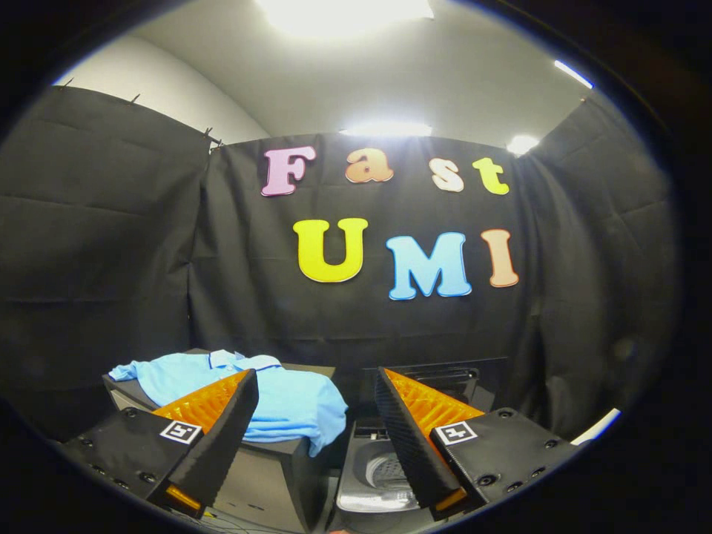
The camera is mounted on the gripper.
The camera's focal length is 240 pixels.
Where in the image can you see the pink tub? I can't answer that: there isn't a pink tub in the photo.
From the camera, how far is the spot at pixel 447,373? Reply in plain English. Close to 43.3 cm.
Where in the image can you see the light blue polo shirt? 288,396
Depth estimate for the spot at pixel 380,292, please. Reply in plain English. Close to 98.0 cm.
